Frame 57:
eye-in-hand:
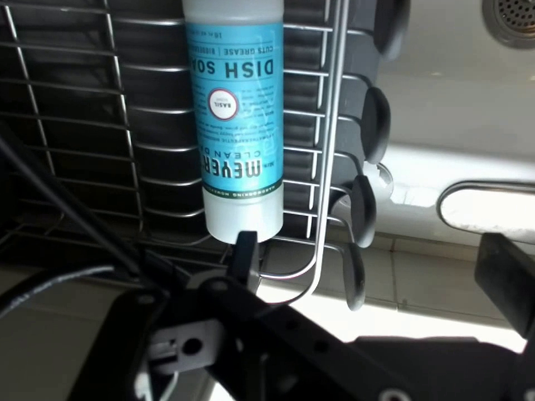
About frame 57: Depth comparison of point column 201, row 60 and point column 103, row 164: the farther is point column 103, row 164.
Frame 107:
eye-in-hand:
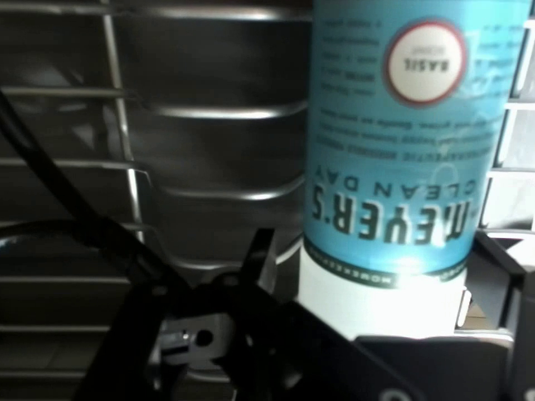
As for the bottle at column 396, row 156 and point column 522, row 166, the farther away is point column 522, row 166.
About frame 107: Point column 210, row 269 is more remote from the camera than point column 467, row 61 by 98mm.
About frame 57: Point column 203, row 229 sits 372mm from the camera.
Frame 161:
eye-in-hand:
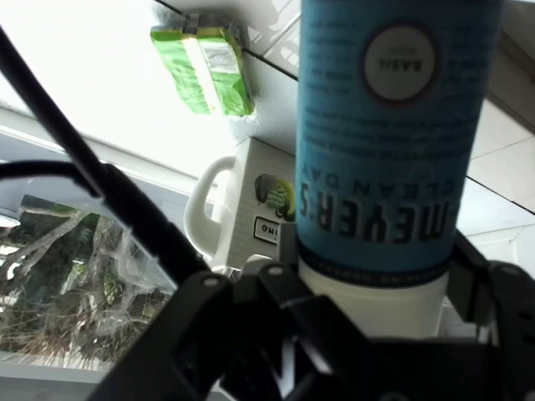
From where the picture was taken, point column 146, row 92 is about 490mm away.
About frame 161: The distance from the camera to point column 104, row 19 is 391mm.
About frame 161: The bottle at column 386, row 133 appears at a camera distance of 109mm.
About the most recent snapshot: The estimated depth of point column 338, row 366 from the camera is 76mm.
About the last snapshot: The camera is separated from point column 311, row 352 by 85mm.
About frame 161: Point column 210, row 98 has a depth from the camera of 445mm.
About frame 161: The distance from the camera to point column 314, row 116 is 119mm.
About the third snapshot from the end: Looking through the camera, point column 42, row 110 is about 375mm away.
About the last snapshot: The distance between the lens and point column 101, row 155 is 627mm.
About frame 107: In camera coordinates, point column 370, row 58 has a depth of 110mm.
